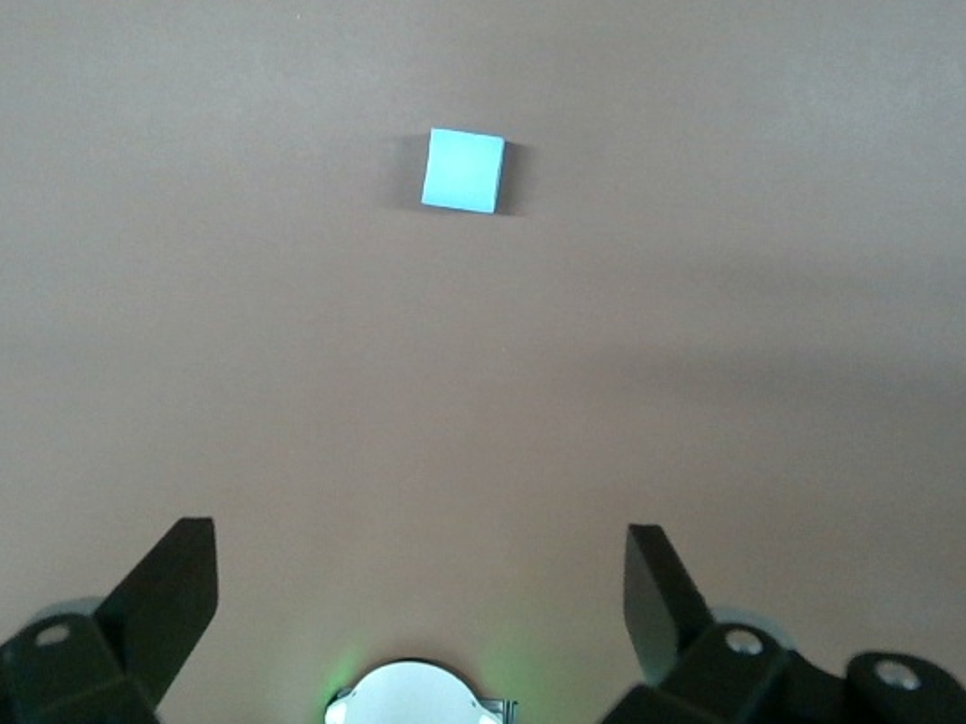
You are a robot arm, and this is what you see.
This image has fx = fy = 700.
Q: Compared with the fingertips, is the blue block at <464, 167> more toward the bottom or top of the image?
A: top
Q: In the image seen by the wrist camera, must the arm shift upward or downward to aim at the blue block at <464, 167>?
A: up
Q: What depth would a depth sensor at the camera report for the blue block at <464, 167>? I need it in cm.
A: 56.5
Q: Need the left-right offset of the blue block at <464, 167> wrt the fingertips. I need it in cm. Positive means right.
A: +0.9
